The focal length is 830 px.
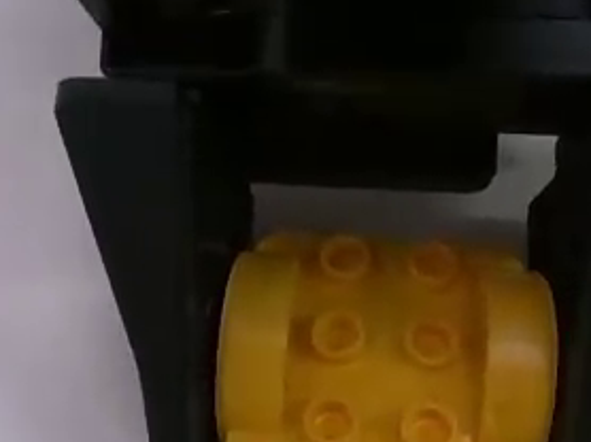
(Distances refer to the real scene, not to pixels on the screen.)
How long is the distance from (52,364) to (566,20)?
0.116 m

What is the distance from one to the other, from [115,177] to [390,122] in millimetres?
58

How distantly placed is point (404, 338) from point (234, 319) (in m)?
0.028

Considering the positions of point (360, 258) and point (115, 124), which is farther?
point (360, 258)

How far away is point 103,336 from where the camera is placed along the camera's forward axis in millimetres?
171

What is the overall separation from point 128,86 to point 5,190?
3.47 inches

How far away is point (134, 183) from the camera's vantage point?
121 mm

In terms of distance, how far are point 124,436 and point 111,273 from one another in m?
0.048

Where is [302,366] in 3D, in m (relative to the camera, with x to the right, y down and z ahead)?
(0.001, 0.024, 0.137)

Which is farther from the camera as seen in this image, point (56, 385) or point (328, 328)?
point (56, 385)

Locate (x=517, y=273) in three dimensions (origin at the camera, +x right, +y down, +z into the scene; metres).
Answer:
(0.038, 0.009, 0.142)

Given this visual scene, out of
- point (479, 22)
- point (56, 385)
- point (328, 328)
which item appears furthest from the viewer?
point (56, 385)

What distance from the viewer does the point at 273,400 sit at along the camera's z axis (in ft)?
0.438

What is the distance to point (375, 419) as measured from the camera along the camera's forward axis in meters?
0.133

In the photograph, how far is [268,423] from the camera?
0.134 metres

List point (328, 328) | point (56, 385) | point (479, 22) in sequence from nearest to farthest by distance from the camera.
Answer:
1. point (479, 22)
2. point (328, 328)
3. point (56, 385)

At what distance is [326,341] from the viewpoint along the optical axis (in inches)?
5.43

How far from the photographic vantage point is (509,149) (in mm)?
200

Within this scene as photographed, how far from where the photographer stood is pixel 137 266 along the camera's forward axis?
0.407 ft

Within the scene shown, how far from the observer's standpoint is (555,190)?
14.9 centimetres

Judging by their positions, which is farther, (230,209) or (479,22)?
(230,209)

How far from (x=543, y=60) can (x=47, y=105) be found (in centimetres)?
13.7

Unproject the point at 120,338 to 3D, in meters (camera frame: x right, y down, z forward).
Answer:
(-0.036, 0.025, 0.171)
